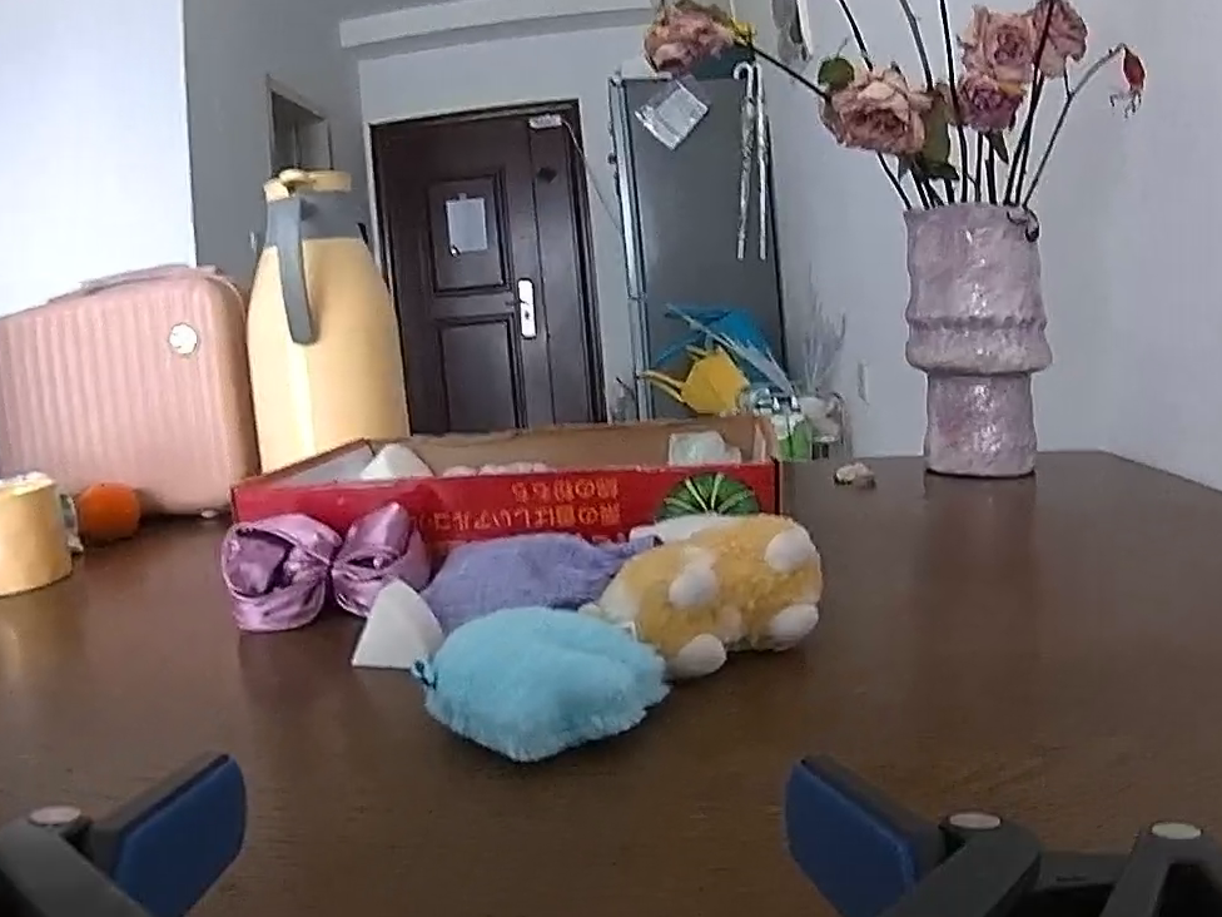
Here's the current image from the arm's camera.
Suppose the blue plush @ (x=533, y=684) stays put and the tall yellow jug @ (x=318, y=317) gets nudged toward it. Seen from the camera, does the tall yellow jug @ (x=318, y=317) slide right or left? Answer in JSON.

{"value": "right"}

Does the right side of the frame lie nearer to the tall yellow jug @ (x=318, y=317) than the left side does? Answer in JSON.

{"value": "no"}

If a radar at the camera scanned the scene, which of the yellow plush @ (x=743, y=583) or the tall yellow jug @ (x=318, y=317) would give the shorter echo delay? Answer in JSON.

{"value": "the yellow plush"}

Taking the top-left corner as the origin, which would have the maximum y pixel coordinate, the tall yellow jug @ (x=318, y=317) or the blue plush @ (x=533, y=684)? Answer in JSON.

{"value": "the blue plush"}

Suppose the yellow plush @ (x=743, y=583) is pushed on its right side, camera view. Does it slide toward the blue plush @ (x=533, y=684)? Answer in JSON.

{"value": "yes"}

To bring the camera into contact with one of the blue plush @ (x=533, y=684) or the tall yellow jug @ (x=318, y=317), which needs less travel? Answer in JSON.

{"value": "the blue plush"}

